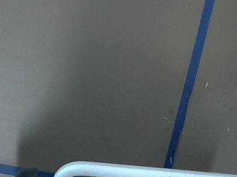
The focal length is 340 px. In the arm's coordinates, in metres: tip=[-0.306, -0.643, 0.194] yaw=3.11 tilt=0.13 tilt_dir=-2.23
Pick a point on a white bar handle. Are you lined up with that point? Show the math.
White bar handle: pixel (147, 173)
Where the gripper would land: (118, 106)
Error right in the image ~ 0.012 m
Error up in the image ~ -0.025 m
Image right, in the arm's axes = (cos(yaw), sin(yaw)) = (cos(3.11), sin(3.11)) = (-1.000, 0.032)
Image up, in the arm's axes = (-sin(yaw), cos(yaw)) = (-0.032, -1.000)
Move = error right * image right + error up * image up = 0.012 * (-1.000, 0.032) + (-0.025) * (-0.032, -1.000) = (-0.011, 0.025) m
Target = tip + move = (-0.306, -0.643) + (-0.011, 0.025) = (-0.317, -0.618) m
Length of the move = sqrt((-0.011)**2 + 0.025**2) = 0.027 m
Lined up (within 0.02 m)? 0.027 >= 0.02, so no
